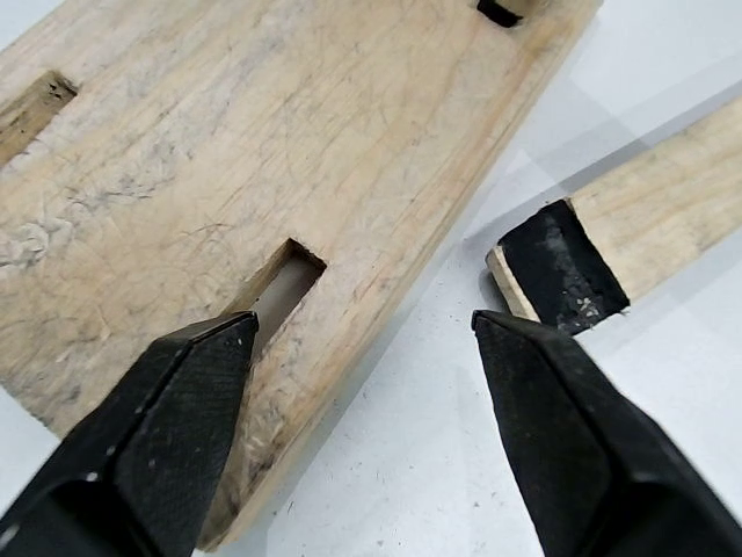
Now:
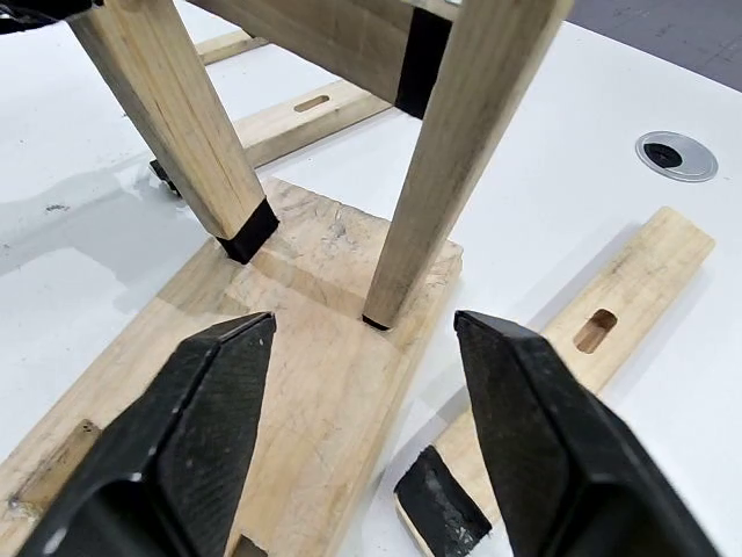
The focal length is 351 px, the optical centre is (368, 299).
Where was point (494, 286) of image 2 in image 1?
[652, 45]
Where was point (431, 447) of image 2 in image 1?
[562, 202]
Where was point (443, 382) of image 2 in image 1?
[563, 149]
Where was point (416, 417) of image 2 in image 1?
[519, 185]
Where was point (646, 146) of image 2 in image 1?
out of view
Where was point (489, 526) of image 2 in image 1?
[626, 303]
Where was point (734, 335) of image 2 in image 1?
out of view
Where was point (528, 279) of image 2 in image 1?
[697, 49]
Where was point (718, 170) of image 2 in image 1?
out of view
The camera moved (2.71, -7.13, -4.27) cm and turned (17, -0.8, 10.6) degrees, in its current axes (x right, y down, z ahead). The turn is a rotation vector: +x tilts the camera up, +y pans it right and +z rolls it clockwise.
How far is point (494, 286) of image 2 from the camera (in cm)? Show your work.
Same point in image 1: (652, 45)
Lens distortion: small
Without the rotation = (652, 45) rotated by (-17, 0.8, -10.6) degrees = (578, 139)
Parallax in y = 139 - 286 = -147 px
Pixels from centre = 139 - 299 = -160 px
Depth = (focal length · move down - pixels from centre · move ahead) / parallax = (351 · (-7.13) - (-160) · (-4.27)) / (-147) = (-2502.63 - 683.2) / (-147) = -3185.83 / (-147) = 21.7 cm
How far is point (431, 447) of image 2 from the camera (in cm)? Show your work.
Same point in image 1: (562, 202)
Lens distortion: small
Without the rotation = (562, 202) rotated by (-17, 0.8, -10.6) degrees = (548, 275)
Parallax in y = 275 - 447 = -172 px
Pixels from centre = 275 - 299 = -24 px
Depth = (focal length · move down - pixels from centre · move ahead) / parallax = (351 · (-7.13) - (-24) · (-4.27)) / (-172) = (-2502.63 - 102.48) / (-172) = -2605.11 / (-172) = 15.1 cm
